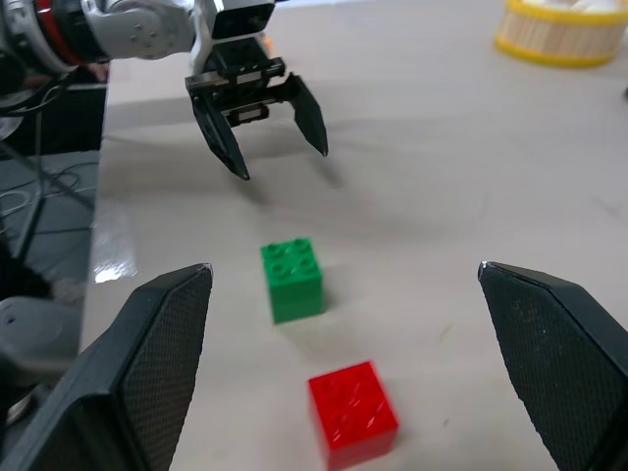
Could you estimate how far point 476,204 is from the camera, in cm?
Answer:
29.8
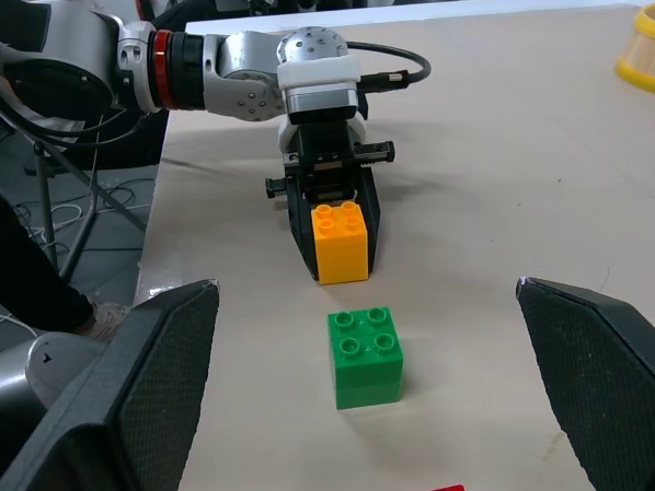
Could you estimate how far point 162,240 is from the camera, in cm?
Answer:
30.9
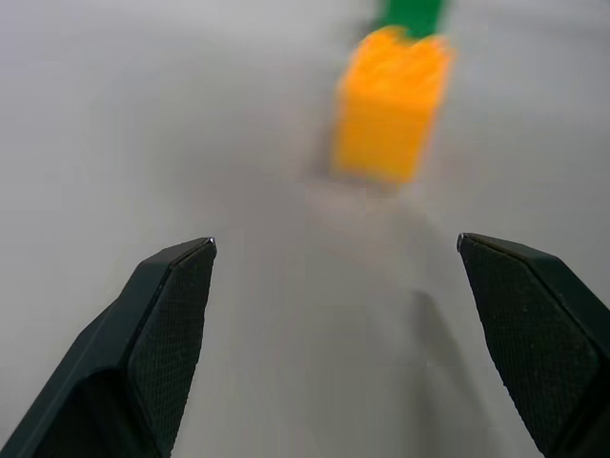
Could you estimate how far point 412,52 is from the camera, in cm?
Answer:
13.4
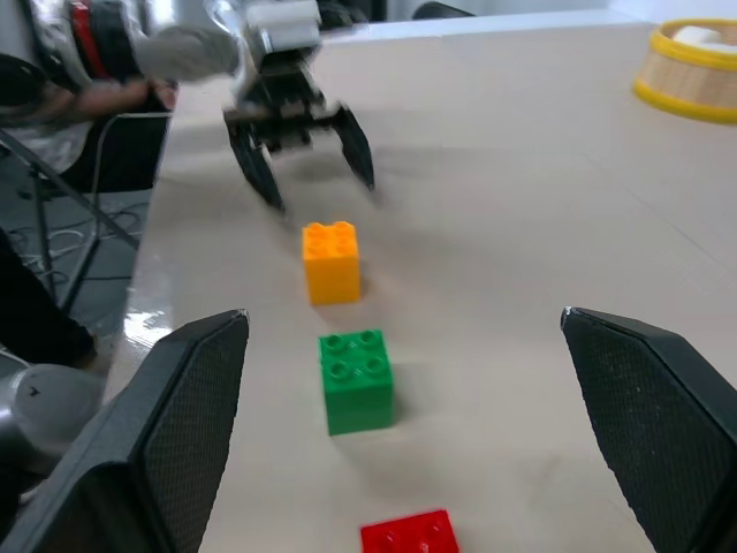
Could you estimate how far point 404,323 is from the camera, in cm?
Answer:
26.3
